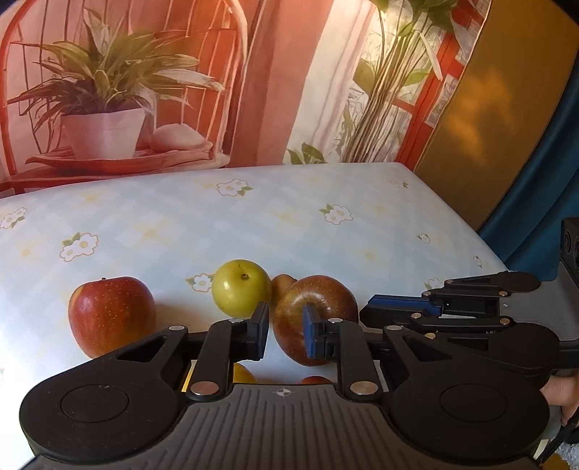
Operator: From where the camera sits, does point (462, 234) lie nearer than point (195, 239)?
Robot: no
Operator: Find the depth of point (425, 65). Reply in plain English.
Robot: It's roughly 417 mm from the lens.
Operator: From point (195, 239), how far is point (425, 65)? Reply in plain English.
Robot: Close to 558 mm.
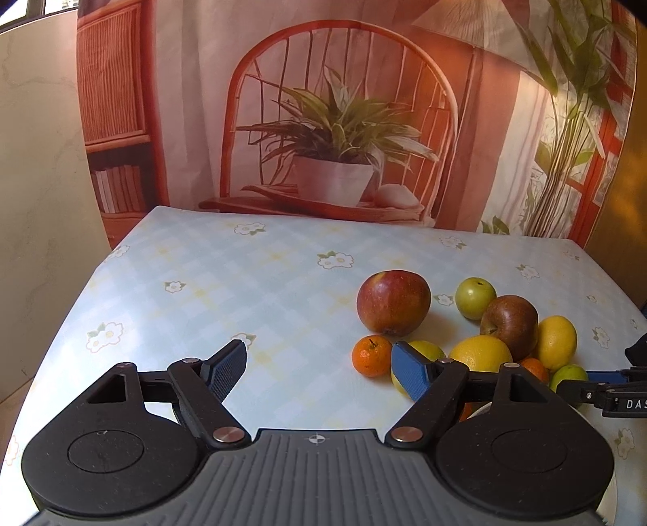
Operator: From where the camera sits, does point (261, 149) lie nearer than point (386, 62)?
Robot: no
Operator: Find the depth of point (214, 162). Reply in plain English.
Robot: It's roughly 507 mm from the lens.
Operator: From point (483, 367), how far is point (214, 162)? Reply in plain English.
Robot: Close to 520 mm.
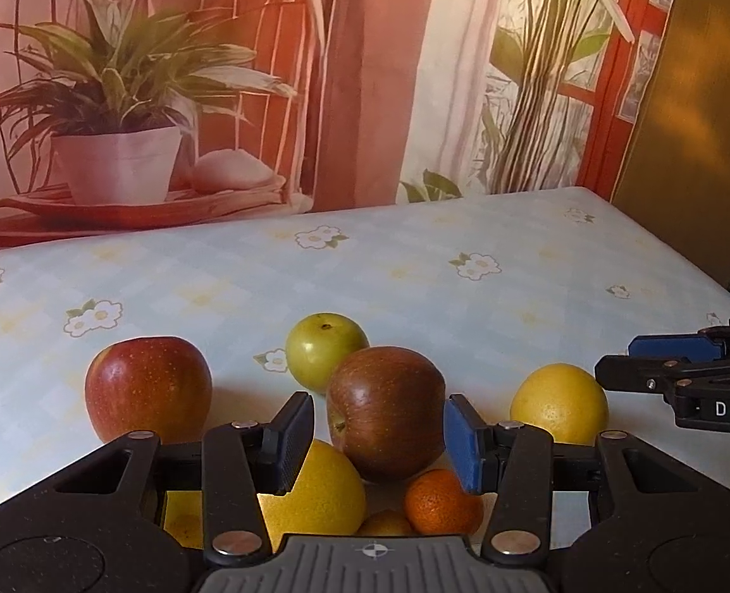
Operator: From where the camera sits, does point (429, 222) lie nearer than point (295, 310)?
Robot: no
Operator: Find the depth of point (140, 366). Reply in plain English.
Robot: It's roughly 200 mm from the lens.
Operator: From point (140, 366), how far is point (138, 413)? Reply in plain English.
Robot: Close to 22 mm.
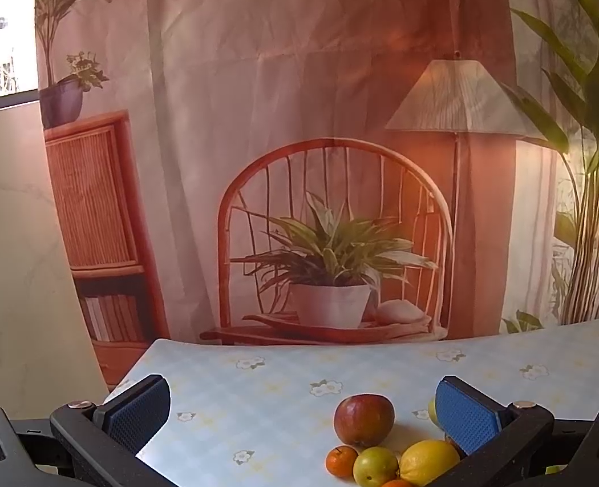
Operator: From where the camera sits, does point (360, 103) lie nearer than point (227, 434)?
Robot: no
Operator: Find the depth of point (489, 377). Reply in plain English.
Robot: It's roughly 544 mm from the lens.
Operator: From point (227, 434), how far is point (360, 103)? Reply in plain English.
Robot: Close to 515 mm.
